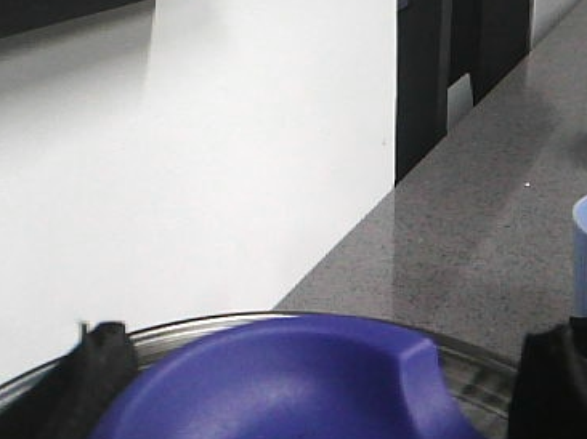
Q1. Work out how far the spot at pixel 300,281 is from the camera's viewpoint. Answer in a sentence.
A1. Its depth is about 70.7 cm.

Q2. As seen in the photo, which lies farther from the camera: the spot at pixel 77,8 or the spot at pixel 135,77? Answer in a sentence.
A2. The spot at pixel 135,77 is deeper.

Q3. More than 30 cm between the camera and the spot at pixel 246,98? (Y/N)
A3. Y.

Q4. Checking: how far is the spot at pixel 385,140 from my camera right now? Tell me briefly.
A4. Around 82.0 cm.

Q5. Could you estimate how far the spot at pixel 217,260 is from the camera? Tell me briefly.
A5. Around 57.0 cm.

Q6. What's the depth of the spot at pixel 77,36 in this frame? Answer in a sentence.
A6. It's roughly 40.4 cm from the lens.

